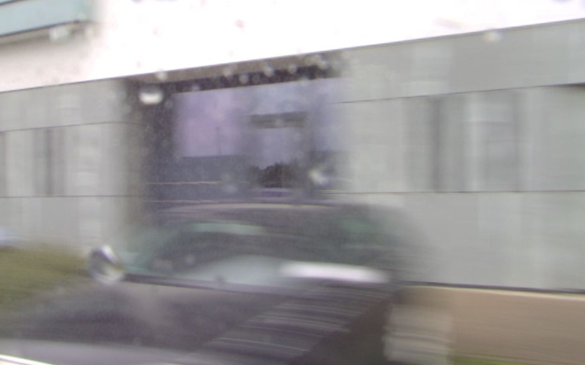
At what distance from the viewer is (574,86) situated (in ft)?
29.1

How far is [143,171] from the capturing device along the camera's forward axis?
11919mm

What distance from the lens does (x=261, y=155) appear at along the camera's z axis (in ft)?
37.7

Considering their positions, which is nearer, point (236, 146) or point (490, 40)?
point (490, 40)

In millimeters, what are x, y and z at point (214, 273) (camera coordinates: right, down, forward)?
(-625, 697, 5233)

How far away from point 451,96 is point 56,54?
6.94 m

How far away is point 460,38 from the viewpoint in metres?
9.22

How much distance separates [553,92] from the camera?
29.0 feet

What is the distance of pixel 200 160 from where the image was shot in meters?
11.8

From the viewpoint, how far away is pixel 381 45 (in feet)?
31.5

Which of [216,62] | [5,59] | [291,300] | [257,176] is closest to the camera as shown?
[291,300]

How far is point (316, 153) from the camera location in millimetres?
11017

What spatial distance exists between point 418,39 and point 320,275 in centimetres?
619

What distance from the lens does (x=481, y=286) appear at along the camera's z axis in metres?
9.07

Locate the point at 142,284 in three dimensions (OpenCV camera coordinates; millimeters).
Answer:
(-904, 592, 3876)

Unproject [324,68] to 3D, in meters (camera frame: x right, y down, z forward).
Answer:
(0.49, -1.81, 11.29)

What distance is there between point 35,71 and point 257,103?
472 centimetres

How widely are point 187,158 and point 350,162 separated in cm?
347

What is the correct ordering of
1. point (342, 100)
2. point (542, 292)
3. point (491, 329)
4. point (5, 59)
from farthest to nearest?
point (5, 59), point (342, 100), point (542, 292), point (491, 329)

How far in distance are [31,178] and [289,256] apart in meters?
8.61

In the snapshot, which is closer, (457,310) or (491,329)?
(491,329)

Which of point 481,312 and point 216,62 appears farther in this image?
point 216,62

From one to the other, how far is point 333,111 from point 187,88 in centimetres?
324
